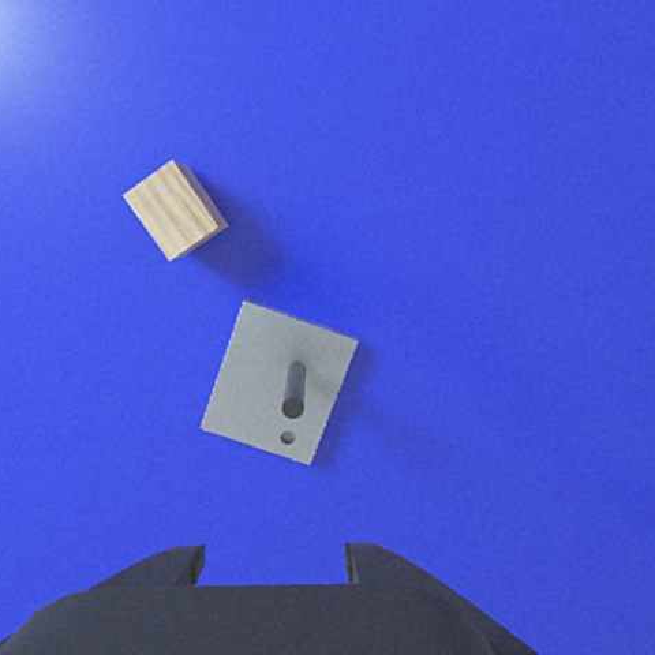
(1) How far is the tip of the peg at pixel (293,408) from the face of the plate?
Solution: 6 centimetres
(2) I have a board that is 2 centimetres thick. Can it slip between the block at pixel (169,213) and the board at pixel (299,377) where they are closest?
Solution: Yes
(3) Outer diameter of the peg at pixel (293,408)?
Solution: 1 centimetre
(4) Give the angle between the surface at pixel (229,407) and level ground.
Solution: 0 deg
